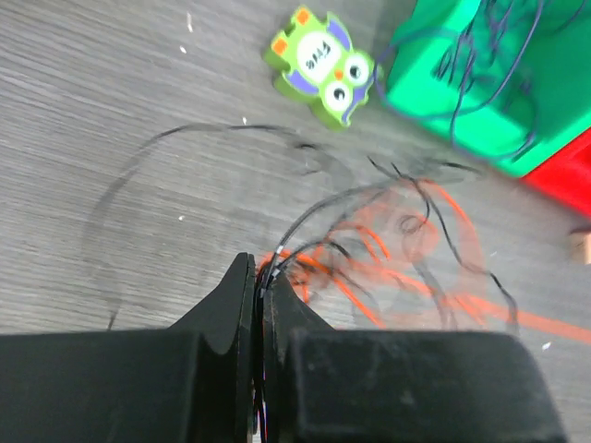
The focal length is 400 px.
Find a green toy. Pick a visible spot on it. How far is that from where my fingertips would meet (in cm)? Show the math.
Where the fingertips would meet: at (259, 271), depth: about 14.9 cm
Green toy: at (326, 78), depth: about 24.8 cm
Ahead = object depth - fingertip depth = 24.8 - 14.9 = 9.9 cm
Right of the fingertips: about 4.0 cm
Down from the fingertips: about -10.8 cm
Straight-line distance = sqrt(ahead^2 + right^2 + down^2) = sqrt(9.9^2 + 4.0^2 + (-10.8)^2) = 15.2 cm
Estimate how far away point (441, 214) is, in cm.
29.6
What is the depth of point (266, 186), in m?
0.257
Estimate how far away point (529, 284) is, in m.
0.322
